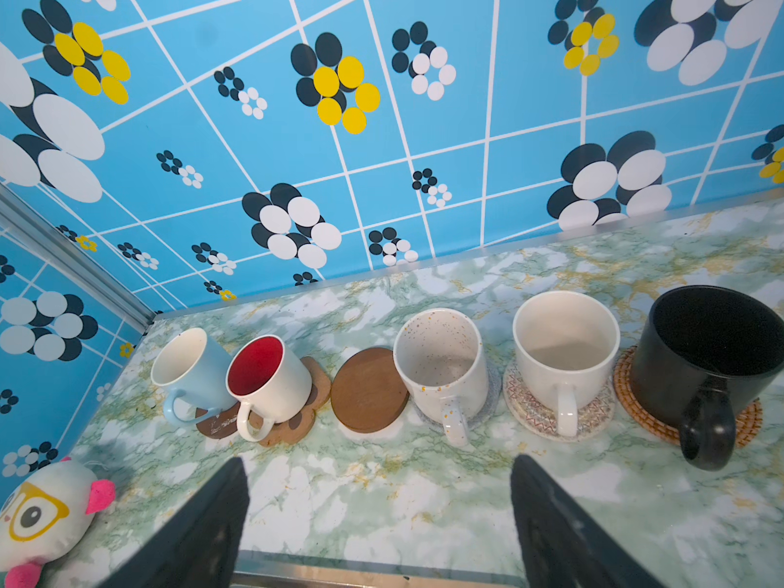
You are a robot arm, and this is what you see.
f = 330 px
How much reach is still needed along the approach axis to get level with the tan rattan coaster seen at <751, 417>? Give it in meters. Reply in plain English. Moving straight along its axis, the tool tip reaches the level of the tan rattan coaster seen at <751, 417> after 0.153 meters.
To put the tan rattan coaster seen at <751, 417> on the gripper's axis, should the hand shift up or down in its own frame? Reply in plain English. For pointing at the tan rattan coaster seen at <751, 417>, the required vertical shift in the end effector's frame is down.
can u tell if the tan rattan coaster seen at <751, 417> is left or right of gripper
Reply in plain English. For alignment with the tan rattan coaster seen at <751, 417>, the direction of travel is right.
